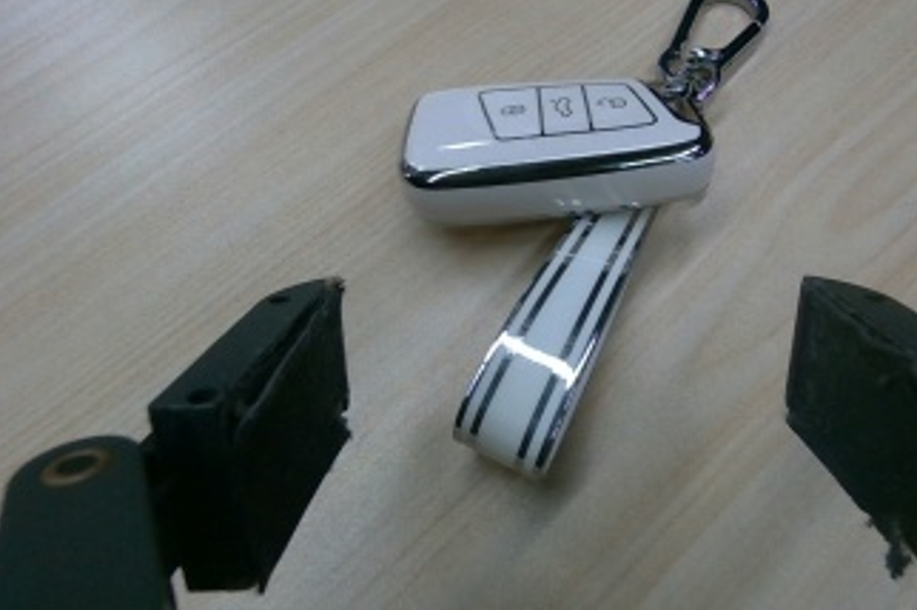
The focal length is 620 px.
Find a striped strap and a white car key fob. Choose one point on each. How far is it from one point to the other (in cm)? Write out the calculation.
Striped strap: pixel (551, 340), depth ≈ 11.5 cm
White car key fob: pixel (551, 149), depth ≈ 12.5 cm
Difference across the image ≈ 3.7 cm
Depth difference = 12.5 - 11.5 = 1.0 cm
Total distance = √(difference across the image² + depth difference²) = √(3.7² + 1.0²) = 3.8 cm
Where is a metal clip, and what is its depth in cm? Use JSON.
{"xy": [716, 27], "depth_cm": 17.2}
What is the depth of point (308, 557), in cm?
11.3
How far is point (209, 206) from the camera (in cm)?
15.1
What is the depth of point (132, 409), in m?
0.13
